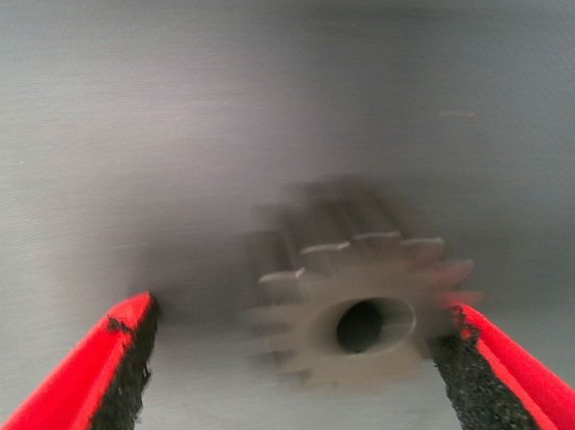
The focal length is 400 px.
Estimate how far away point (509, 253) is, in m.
0.102
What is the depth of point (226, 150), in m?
0.081
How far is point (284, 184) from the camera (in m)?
0.086
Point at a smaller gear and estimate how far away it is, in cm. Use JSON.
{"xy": [360, 305], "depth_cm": 7.8}
